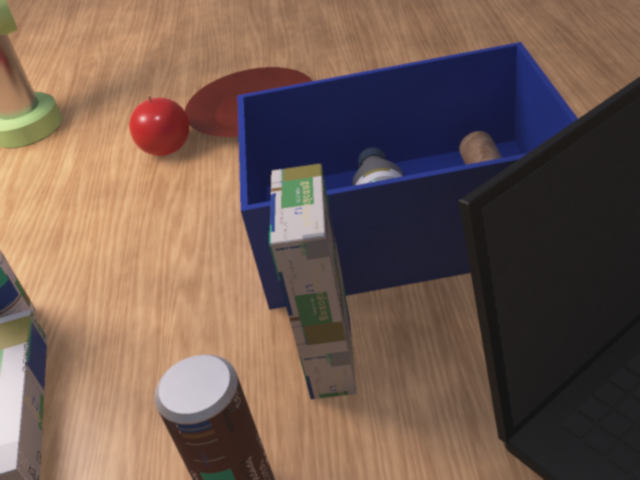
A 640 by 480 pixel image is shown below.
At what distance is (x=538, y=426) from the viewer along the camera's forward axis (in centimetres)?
52.3

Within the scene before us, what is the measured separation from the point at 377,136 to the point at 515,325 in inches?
14.41

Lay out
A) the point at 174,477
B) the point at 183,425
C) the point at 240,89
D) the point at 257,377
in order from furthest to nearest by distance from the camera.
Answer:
the point at 240,89
the point at 257,377
the point at 174,477
the point at 183,425

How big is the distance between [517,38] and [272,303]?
575 millimetres

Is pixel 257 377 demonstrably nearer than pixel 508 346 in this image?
No

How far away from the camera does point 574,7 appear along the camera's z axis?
1046mm

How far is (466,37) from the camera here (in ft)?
3.370

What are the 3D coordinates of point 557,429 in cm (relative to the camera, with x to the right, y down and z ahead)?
(17.2, 13.7, 51.8)

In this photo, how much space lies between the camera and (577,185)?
1.524 feet

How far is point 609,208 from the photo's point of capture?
49.7 centimetres

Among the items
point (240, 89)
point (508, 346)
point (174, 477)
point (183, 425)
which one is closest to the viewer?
point (183, 425)

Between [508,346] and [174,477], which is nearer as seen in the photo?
[508,346]

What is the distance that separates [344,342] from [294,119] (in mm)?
309

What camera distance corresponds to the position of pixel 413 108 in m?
0.773

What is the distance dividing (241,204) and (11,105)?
1.720ft

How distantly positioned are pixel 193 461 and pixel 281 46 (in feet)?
2.551

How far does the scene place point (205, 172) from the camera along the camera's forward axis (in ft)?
2.843

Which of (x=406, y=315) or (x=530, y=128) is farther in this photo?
(x=530, y=128)

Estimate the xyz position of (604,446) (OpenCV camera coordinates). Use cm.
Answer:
(20.0, 14.5, 50.2)

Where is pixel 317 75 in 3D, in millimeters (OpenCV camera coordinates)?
(-4, -232, 1010)

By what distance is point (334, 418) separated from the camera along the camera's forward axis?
570 millimetres

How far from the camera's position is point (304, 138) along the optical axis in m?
0.783
